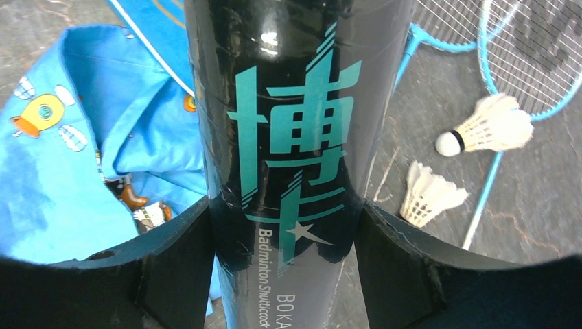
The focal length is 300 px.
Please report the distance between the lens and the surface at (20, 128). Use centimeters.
21.2 cm.
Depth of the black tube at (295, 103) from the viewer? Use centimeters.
7.5 cm.
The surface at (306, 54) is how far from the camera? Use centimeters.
6.8 cm.
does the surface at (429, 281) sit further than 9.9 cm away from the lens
No.
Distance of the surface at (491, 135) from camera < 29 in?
Yes.
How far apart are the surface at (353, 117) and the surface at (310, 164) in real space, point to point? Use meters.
0.018 m.
